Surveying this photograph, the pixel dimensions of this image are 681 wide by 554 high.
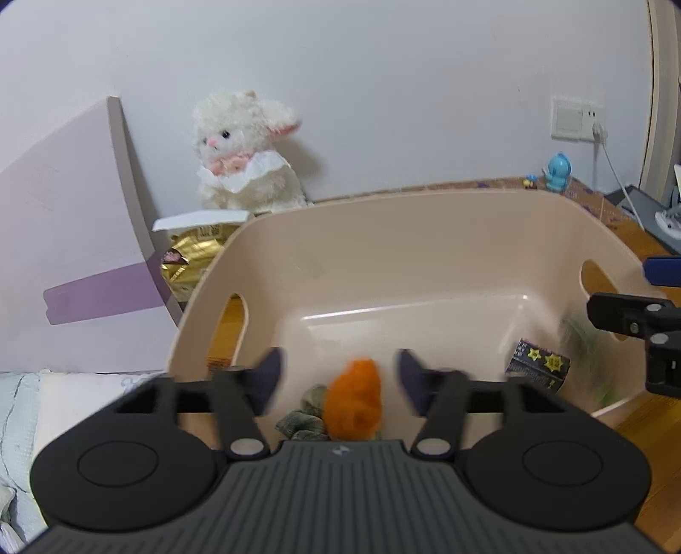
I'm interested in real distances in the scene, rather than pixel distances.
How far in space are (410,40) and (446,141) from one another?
0.19 m

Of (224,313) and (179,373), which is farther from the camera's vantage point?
(224,313)

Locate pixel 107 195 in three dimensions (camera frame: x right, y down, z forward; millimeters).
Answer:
(-396, -139, 415)

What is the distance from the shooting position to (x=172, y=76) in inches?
15.22

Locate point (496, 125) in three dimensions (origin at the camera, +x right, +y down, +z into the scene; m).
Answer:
(0.287, -0.282, 0.492)

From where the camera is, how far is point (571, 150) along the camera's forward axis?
0.52 meters

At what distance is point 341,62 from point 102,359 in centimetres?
79.2

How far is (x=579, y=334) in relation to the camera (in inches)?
8.57

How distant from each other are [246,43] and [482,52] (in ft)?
1.28

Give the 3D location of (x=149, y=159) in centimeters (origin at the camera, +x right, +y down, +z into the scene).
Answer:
(-34.6, -21.2, 46.6)

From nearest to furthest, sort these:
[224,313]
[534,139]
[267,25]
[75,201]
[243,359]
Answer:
1. [243,359]
2. [224,313]
3. [267,25]
4. [75,201]
5. [534,139]

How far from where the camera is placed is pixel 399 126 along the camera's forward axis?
49.0cm

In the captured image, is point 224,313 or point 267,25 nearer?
point 224,313

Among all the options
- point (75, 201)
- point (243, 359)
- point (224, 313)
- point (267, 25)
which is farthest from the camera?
point (75, 201)

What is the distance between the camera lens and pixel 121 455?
0.155 ft

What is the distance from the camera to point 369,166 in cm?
53.0

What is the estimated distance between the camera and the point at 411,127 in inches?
19.34

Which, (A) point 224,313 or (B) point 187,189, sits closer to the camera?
(A) point 224,313

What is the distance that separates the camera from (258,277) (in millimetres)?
273

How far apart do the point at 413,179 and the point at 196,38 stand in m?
0.45

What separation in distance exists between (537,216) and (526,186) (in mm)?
324

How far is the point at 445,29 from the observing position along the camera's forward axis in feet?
1.25

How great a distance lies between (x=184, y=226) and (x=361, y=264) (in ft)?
0.69
